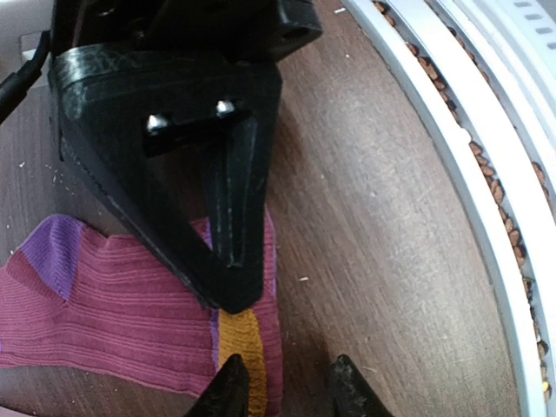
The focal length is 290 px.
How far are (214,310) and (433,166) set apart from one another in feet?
0.361

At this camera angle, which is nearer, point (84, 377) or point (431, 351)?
point (431, 351)

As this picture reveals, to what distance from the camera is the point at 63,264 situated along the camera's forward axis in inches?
5.05

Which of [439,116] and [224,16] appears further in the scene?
[439,116]

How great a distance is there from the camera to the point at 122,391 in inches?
4.88

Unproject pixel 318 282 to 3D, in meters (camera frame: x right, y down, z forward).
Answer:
(0.013, 0.026, 0.115)

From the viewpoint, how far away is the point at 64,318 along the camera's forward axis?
129mm

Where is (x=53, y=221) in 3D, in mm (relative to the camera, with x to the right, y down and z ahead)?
(-135, 2, 134)

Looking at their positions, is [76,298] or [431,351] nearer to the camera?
[431,351]

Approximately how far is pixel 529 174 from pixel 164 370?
0.635ft

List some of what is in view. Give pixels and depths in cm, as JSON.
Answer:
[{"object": "white metal rail", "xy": [486, 174], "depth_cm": 10.7}]

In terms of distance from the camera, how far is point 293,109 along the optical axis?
4.94 inches

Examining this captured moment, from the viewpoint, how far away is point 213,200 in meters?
0.104

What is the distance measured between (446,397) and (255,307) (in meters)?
0.094

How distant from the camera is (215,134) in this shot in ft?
0.317

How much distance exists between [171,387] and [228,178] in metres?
0.102

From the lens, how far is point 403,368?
10.4 cm

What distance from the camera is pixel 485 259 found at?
0.103 meters
